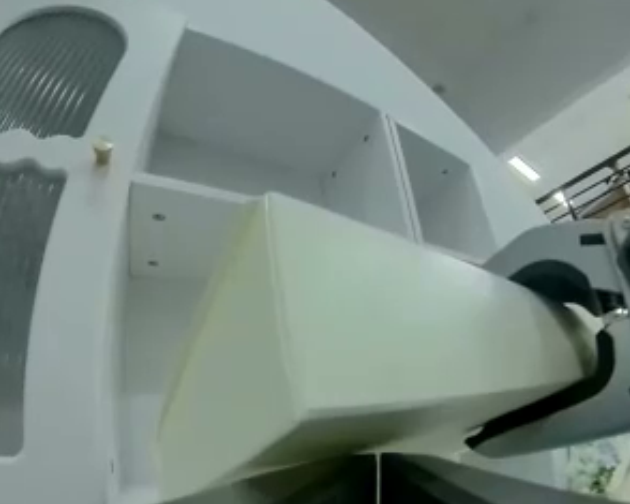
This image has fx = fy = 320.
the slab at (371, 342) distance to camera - 6.7 cm
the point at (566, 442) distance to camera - 10.3 cm
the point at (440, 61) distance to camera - 426.6 cm
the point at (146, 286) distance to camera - 50.9 cm
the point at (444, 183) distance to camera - 80.8 cm
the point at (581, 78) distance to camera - 377.2 cm
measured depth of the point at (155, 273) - 50.6 cm
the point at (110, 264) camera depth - 26.8 cm
